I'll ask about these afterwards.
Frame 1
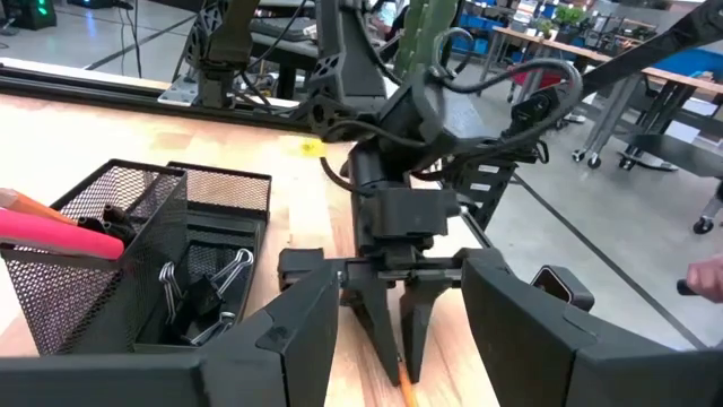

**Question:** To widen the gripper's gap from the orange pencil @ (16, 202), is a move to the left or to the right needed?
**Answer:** Right.

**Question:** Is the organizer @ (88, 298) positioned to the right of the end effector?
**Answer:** No.

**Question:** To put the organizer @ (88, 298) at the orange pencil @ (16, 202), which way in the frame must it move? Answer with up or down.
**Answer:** Up.

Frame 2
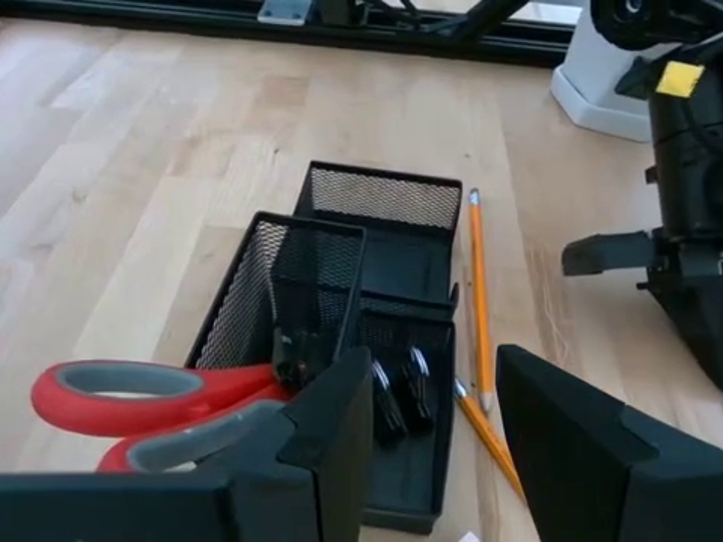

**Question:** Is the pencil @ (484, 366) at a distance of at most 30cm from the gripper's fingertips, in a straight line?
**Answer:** Yes.

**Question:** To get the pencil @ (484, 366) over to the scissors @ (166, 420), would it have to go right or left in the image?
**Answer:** Left.

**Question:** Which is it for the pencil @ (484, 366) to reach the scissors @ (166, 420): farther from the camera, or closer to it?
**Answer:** Closer.

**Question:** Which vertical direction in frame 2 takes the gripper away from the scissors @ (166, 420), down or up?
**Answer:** Up.

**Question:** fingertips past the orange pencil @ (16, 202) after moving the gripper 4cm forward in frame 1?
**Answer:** Yes.

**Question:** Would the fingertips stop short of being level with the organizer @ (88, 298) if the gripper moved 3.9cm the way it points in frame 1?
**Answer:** Yes.

